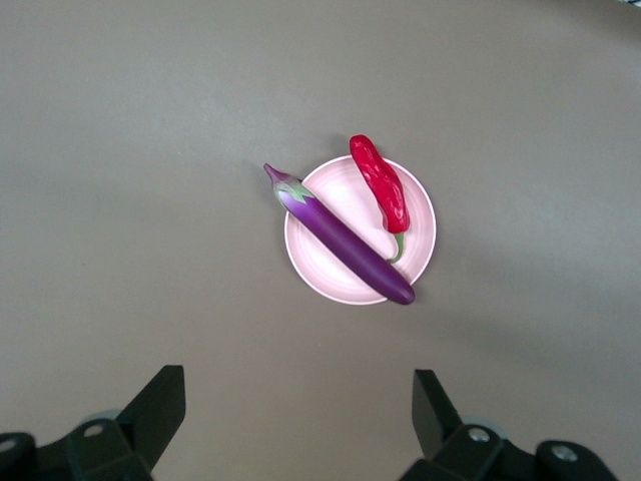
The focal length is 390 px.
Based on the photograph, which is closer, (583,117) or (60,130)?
(583,117)

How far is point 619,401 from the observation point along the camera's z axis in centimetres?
55.0

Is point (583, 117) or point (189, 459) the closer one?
point (583, 117)

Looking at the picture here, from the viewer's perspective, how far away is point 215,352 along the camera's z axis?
580mm

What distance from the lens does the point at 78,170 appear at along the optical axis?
553mm

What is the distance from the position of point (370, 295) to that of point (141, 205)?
34.9cm

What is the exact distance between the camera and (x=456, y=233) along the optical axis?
531 mm

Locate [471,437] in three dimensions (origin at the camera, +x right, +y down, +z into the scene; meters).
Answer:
(0.039, 0.052, 0.103)

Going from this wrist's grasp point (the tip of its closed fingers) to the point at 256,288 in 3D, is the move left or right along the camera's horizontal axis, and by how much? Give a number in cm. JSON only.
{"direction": "left", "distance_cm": 8.6}

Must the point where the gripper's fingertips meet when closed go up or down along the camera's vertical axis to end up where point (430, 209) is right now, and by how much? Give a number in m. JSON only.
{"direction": "up", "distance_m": 0.107}

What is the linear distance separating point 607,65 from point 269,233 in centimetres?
48.9

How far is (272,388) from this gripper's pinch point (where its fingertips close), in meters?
0.451

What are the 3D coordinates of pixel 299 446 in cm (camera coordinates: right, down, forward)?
(-3.7, 31.0, 59.4)

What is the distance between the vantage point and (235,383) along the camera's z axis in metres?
0.586

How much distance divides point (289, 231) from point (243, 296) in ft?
0.401

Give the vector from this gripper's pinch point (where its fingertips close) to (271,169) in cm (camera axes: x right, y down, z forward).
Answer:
(-5.4, -15.5, 31.8)

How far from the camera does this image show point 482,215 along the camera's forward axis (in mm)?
525

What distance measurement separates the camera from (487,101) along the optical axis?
505 millimetres

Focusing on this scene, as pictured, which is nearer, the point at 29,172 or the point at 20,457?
the point at 20,457

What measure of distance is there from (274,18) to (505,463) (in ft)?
1.814

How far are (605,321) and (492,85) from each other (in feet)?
1.178

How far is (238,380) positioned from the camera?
585 mm

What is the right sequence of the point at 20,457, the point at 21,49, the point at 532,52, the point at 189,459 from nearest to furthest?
the point at 20,457, the point at 532,52, the point at 21,49, the point at 189,459

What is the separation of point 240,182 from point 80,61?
27.6 centimetres

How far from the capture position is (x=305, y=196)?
476 millimetres

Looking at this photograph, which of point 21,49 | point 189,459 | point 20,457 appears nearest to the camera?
point 20,457

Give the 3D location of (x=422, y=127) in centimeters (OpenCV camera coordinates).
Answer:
(13.1, -15.6, 51.5)
